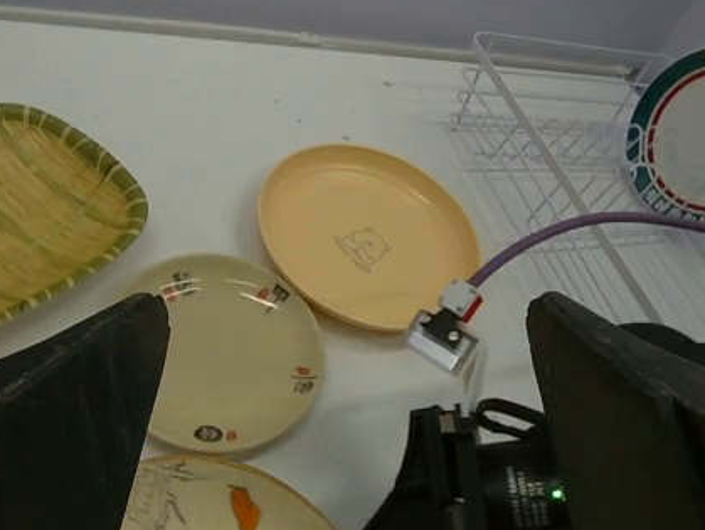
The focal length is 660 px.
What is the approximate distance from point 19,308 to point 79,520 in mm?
325

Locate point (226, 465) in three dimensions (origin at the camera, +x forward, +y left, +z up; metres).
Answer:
(0.391, 0.073, -0.116)

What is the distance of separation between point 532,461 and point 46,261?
13.07 inches

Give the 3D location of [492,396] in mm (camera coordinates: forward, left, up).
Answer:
(516, -109, -102)

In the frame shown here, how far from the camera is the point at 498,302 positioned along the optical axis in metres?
0.58

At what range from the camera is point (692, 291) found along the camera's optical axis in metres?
0.68

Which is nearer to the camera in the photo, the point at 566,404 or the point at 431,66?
the point at 566,404

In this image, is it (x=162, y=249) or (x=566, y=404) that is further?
(x=162, y=249)

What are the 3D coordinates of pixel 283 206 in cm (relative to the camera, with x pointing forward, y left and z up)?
(56.0, 5.8, 5.0)

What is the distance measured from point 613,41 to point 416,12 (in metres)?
0.34

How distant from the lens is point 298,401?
0.45m

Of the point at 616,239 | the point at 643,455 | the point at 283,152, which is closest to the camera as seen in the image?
the point at 643,455

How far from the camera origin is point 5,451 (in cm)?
8.9

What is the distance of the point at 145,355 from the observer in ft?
0.46

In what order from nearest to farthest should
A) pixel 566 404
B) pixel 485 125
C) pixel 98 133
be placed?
pixel 566 404, pixel 98 133, pixel 485 125

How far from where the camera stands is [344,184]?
602 millimetres

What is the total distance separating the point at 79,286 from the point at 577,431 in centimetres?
40.6

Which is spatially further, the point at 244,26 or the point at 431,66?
the point at 431,66

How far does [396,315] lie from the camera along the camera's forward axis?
0.53 meters

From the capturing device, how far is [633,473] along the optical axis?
0.09 m

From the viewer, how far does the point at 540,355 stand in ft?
0.47

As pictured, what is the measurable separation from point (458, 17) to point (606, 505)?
31.08 inches

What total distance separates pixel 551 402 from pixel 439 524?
22.6cm
